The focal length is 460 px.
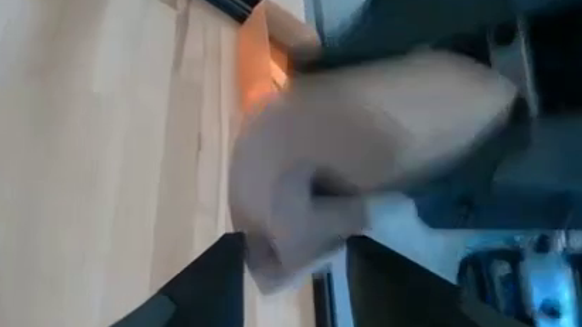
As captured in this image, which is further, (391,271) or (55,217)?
(55,217)

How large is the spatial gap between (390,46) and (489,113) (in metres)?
0.026

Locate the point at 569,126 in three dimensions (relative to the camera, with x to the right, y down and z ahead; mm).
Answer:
(70, -9, 124)

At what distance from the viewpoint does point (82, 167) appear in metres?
0.434

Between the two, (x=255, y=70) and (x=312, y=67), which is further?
(x=255, y=70)

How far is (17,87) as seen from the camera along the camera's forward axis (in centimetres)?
41.8

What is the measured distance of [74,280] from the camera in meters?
0.382

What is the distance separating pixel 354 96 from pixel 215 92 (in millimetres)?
563

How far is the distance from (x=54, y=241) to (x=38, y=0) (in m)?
0.268

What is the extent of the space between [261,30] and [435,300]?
646mm

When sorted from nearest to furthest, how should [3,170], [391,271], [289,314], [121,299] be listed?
[391,271]
[3,170]
[121,299]
[289,314]

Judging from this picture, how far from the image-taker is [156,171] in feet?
1.642

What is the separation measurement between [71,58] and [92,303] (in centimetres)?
26.1

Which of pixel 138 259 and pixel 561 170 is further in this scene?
pixel 138 259

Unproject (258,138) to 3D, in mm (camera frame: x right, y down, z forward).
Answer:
(-8, -6, 108)

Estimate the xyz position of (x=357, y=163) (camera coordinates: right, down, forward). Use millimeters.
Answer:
(13, 0, 96)

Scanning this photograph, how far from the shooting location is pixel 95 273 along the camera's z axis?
39.9 cm

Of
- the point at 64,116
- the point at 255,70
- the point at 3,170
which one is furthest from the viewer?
the point at 255,70

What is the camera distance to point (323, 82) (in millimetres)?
97

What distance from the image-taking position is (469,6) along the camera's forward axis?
0.350 ft

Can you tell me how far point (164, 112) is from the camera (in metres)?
0.547

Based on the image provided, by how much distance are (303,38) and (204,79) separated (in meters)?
0.219

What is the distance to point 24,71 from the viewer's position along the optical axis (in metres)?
0.430
